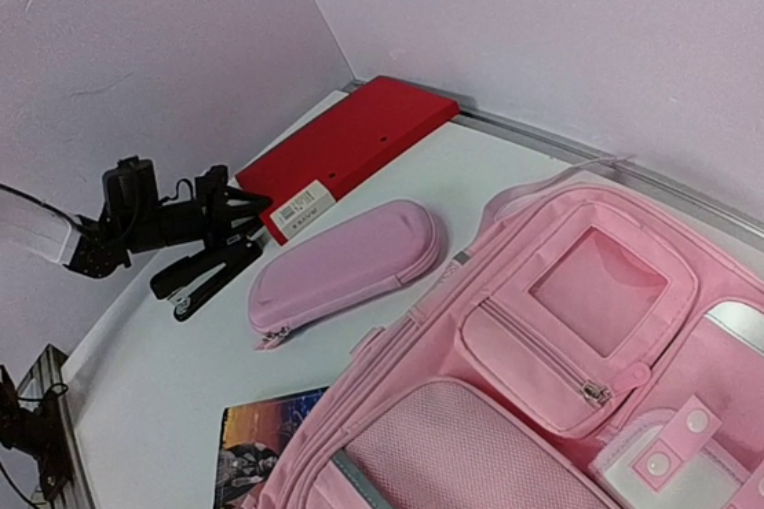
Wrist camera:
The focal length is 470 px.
- If the book near (x=258, y=431) started tipping sideways toward the small pink pouch near (x=380, y=249), which side of the book near (x=258, y=431), right or left as the camera sees it, would need a brace?
= right
- If this photo were printed on thin paper and held up to a light, would the book near (x=258, y=431) look to the right or left of the small pink pouch near (x=380, y=249) when seen from the front?
= left
- For someone behind the camera facing the same way, is the pink fabric near (x=497, y=497) on their left-hand side?
= no
